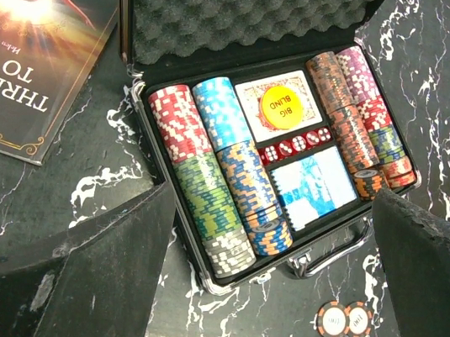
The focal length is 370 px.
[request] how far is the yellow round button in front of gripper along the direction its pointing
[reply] Roughly 20.6 centimeters.
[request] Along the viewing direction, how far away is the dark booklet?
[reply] Roughly 32.4 centimeters.
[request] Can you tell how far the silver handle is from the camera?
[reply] Roughly 37.0 centimeters.
